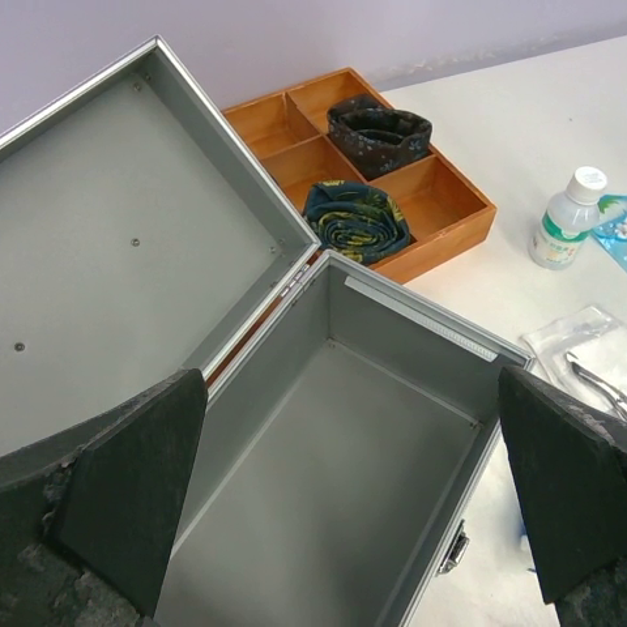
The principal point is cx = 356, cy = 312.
Identify the white bottle and give its position relative to the camera as x, y, z in cm, using the axes x right, y down, z forward.
Answer: [19.0, -8.5, 44.9]
